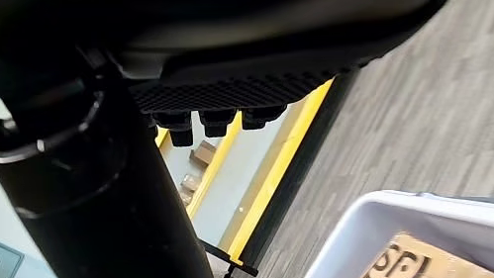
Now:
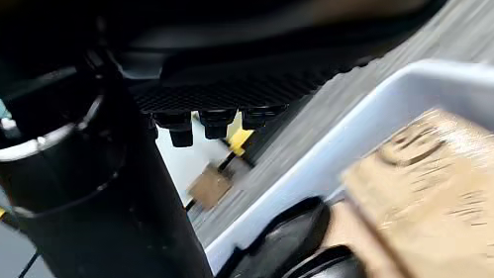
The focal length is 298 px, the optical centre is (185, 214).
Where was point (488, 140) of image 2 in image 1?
[463, 264]
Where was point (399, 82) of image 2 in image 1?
[363, 209]
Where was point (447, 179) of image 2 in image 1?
out of view
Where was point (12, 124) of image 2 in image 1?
on the gripper
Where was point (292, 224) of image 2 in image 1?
out of view
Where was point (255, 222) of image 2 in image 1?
out of view
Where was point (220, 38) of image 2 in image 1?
on the gripper
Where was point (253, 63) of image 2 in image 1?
on the gripper
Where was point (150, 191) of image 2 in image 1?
on the gripper
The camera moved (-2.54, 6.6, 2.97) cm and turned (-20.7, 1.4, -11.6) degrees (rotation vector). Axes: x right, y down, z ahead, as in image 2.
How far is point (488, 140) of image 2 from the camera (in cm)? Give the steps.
Same point in image 1: (463, 264)
Lens distortion: small
Without the rotation = (463, 264) rotated by (20.7, -1.4, 11.6) degrees = (438, 208)
Shift in y = 208 - 140 = 68 px
Pixels from centre = 208 - 214 = -6 px
Depth = (focal length × move down - pixels from centre × move ahead) / shift = (298 × 6.6 - (-6) × 2.97) / 68 = (1966.8 - (-17.82)) / 68 = 1984.62 / 68 = 29.2 cm
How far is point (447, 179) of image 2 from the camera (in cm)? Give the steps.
Same point in image 1: out of view, so can't triangulate
Depth ≈ 30.5 cm
